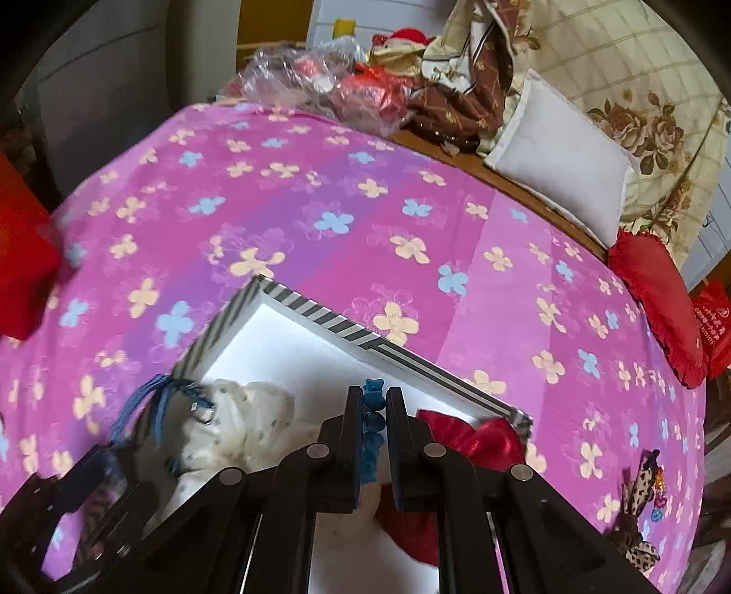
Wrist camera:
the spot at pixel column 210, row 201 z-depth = 0.27m
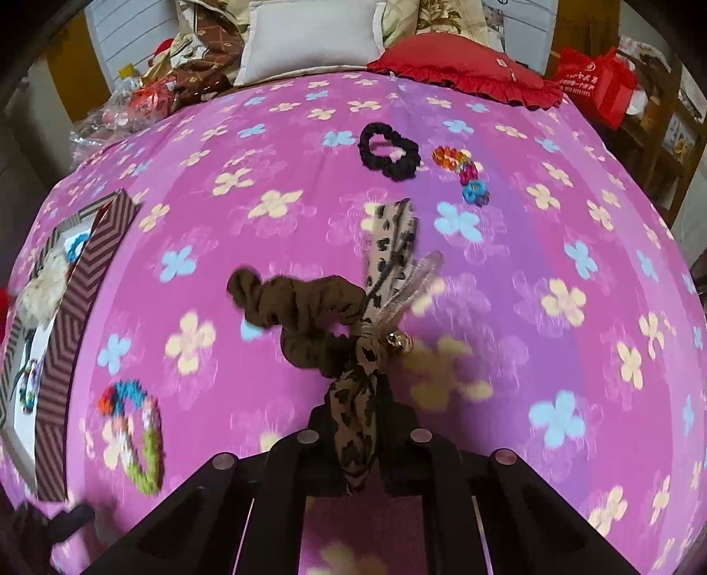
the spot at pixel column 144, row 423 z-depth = 0.11m
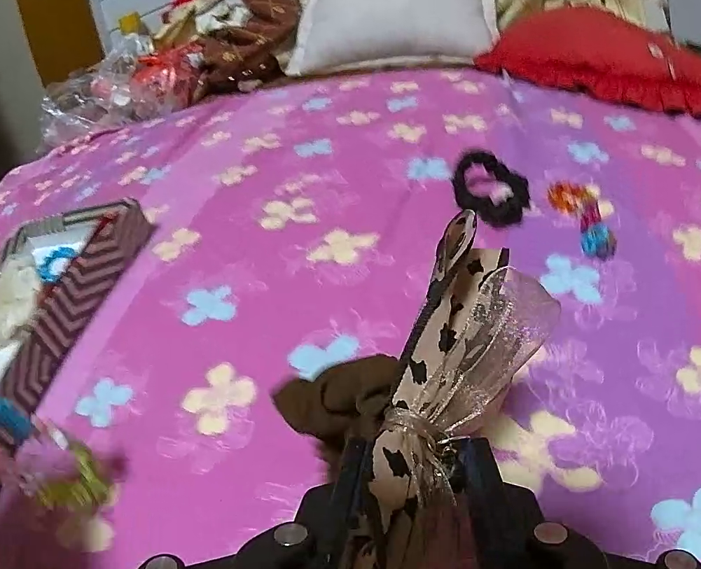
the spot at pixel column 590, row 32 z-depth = 0.47m
